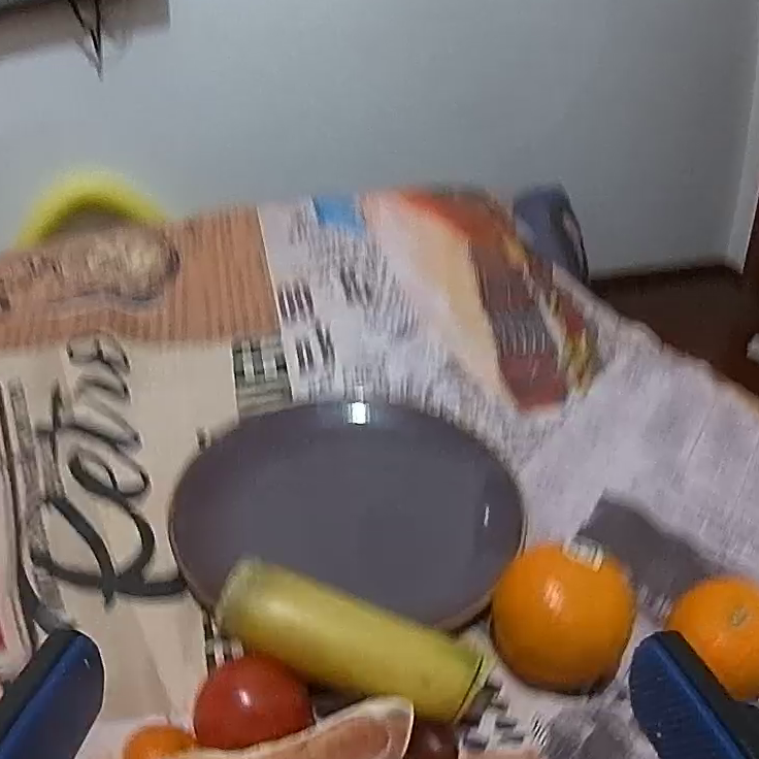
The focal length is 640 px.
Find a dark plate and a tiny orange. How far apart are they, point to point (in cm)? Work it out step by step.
Dark plate: pixel (386, 502), depth ≈ 36.9 cm
Tiny orange: pixel (729, 619), depth ≈ 25.3 cm
Gap across the image ≈ 16.4 cm
Depth gap = 36.9 − 25.3 = 11.6 cm
Distance = √(gap across the image² + depth gap²) = √(16.4² + 11.6²) = 20.1 cm
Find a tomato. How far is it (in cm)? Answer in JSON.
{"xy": [249, 702], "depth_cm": 22.8}
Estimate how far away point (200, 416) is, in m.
0.45
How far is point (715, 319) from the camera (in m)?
1.84
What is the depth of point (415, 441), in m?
0.40
